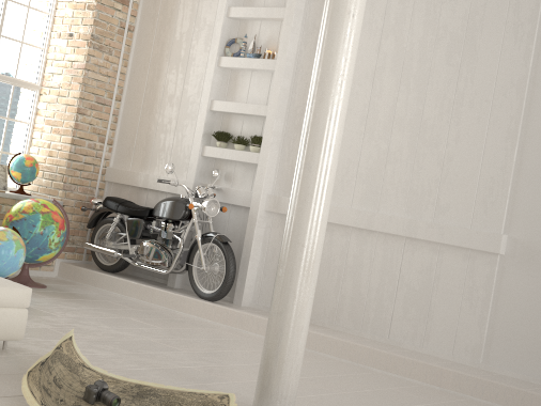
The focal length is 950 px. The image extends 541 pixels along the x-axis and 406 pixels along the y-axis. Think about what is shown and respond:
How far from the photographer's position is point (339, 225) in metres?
9.25

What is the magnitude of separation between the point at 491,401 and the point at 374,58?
11.0ft

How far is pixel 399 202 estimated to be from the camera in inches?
352

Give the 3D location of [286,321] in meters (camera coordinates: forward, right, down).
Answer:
(5.56, 0.08, 0.67)

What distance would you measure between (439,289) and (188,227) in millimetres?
2550

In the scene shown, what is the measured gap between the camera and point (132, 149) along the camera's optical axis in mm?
10790

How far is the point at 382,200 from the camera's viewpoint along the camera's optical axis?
9.04 m

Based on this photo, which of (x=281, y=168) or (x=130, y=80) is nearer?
(x=281, y=168)

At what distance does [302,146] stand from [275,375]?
4.34 ft

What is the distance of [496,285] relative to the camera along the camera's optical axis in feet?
27.6

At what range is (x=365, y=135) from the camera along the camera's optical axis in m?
9.20

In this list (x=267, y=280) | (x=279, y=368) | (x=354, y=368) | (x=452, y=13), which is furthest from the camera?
(x=267, y=280)

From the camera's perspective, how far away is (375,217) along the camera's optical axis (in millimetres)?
8980

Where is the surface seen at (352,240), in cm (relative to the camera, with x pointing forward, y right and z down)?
(917, 75, 35)

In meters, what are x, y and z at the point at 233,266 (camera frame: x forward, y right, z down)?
(9.24, -0.36, 0.61)

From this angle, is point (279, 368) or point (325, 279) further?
point (325, 279)

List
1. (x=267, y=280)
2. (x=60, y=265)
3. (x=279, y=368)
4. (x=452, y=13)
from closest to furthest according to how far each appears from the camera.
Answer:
(x=279, y=368) < (x=452, y=13) < (x=267, y=280) < (x=60, y=265)

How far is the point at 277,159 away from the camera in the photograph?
971 cm

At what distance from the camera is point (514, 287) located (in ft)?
27.3

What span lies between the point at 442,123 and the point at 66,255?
439cm

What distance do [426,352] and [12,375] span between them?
4382 millimetres

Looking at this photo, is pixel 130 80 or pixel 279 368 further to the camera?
pixel 130 80

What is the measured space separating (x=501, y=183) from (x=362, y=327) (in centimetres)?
182
